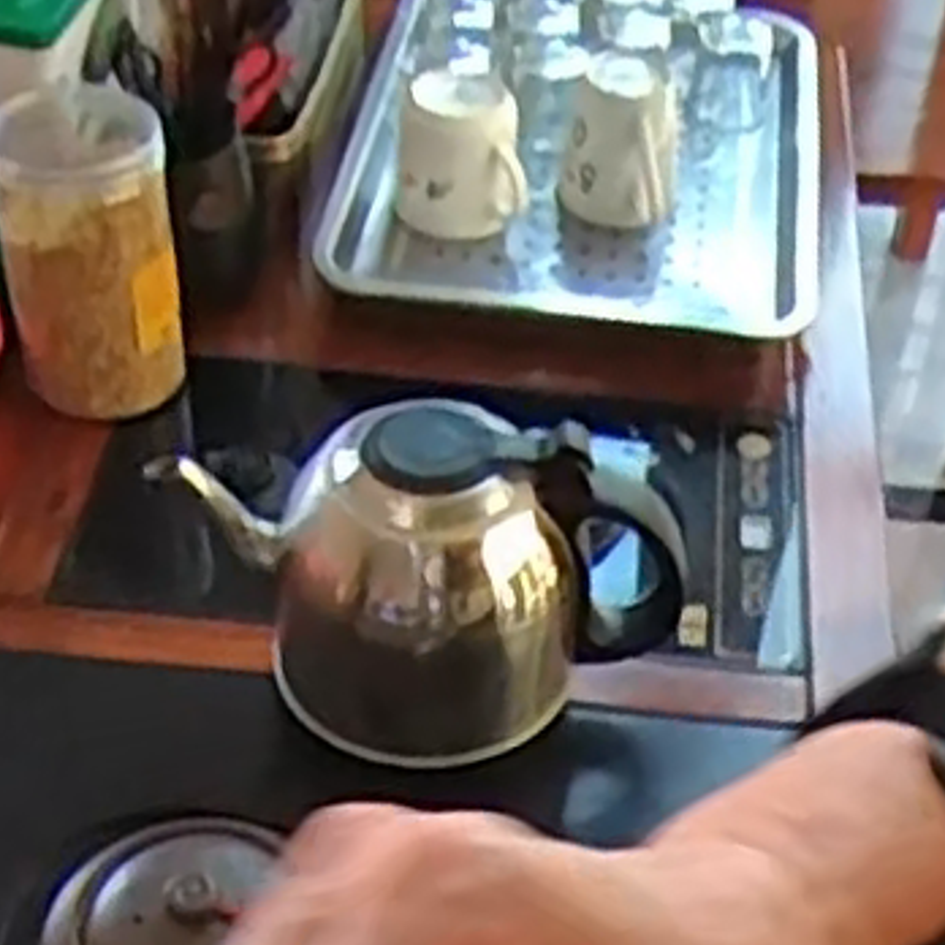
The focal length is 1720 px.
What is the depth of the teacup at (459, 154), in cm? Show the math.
Edge pixels: (459, 67), (459, 243)
Physical size ~ 10.3 cm
Size in the image = 243 - 67 = 176 px
Depth = focal length * physical size / size in the image = 1720 * 10.3 / 176 = 100.7 cm
